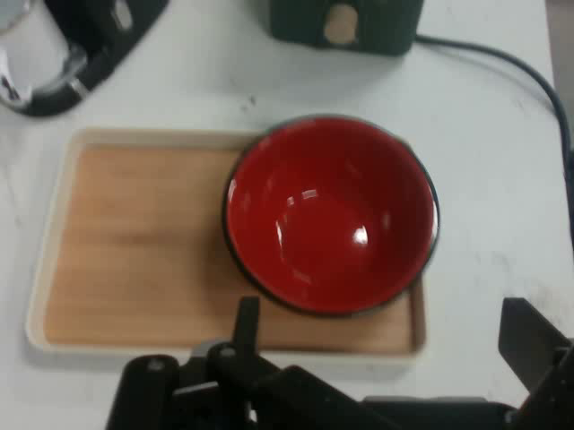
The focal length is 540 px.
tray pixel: x=134, y=242
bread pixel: not found
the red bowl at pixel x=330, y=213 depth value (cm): 44
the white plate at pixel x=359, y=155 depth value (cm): not in this picture
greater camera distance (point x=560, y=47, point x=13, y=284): point x=560, y=47
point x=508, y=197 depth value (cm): 46
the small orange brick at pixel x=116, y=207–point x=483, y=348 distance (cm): not found
